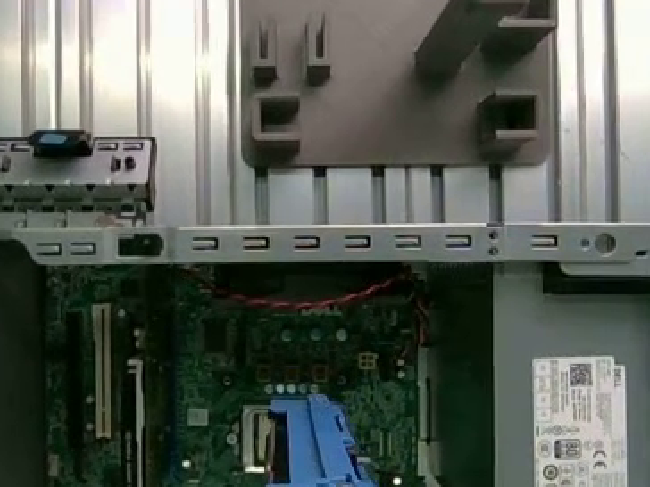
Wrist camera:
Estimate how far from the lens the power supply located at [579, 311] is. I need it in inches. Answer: 12.9 in
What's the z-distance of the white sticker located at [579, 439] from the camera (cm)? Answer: 32.5 cm
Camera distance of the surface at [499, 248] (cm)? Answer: 31.2 cm
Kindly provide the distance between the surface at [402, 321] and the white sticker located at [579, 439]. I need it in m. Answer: 0.158 m
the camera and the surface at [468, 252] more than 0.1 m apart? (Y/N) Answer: Y
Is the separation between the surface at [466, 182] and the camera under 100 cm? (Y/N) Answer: Y
